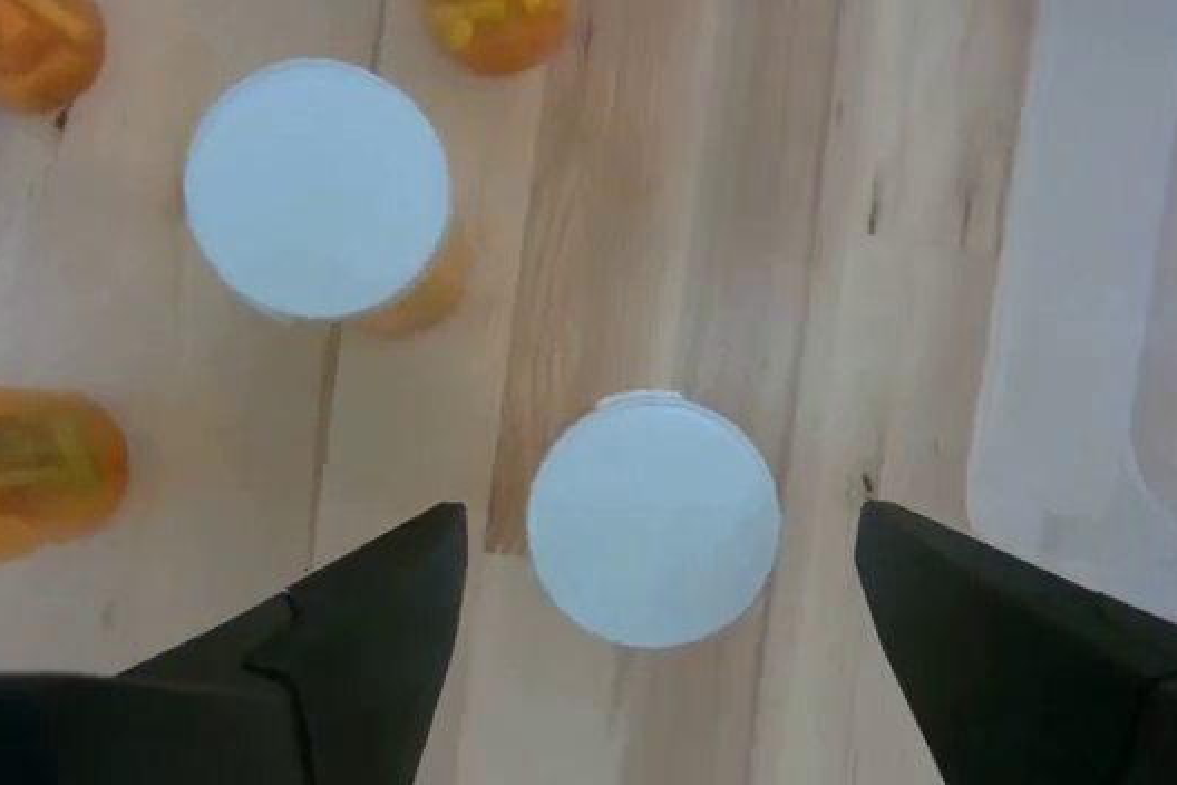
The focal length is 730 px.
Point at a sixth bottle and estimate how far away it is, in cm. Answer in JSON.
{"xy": [654, 520], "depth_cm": 12.6}
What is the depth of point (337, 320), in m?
0.127
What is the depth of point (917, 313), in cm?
19.9
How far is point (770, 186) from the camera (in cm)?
19.6
